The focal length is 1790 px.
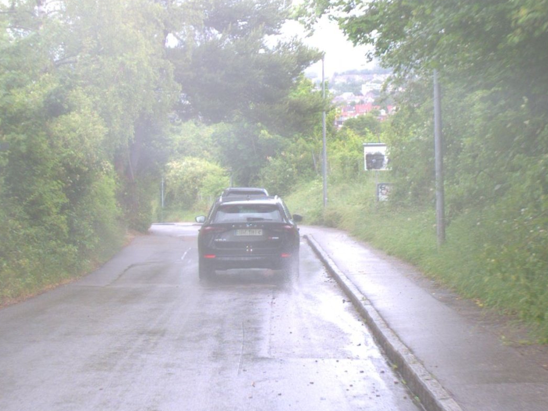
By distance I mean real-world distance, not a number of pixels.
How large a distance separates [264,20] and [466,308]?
41.3m

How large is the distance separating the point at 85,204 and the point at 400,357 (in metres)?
16.1

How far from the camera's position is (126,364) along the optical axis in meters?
15.9

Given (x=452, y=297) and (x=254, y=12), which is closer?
(x=452, y=297)

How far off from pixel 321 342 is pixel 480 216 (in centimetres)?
1093

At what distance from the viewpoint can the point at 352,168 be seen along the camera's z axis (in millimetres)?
77390

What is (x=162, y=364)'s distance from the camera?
15889 mm

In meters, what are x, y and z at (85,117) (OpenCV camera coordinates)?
(-3.43, -1.59, 32.56)

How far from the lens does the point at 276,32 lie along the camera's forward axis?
57.5 meters

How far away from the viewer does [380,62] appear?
24177 mm

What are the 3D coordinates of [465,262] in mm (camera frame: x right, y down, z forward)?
(2783, 821, 26078)

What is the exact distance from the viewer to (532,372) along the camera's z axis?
14.0 meters

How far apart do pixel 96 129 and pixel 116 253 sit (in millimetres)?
7748

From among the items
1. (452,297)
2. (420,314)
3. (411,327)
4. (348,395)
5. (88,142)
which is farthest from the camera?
(88,142)

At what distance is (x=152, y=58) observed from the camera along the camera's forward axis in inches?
1434

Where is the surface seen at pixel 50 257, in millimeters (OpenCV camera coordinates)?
(-3449, 793, 27676)

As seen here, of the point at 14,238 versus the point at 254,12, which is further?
the point at 254,12

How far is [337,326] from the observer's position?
65.8ft

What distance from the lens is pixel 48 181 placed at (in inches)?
1146

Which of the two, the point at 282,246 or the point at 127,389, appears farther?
the point at 282,246

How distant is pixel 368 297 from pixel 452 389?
11617mm

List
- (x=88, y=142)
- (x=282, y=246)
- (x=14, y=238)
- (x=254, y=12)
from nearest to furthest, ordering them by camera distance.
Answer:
(x=14, y=238) < (x=282, y=246) < (x=88, y=142) < (x=254, y=12)

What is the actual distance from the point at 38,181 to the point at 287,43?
30.8 metres
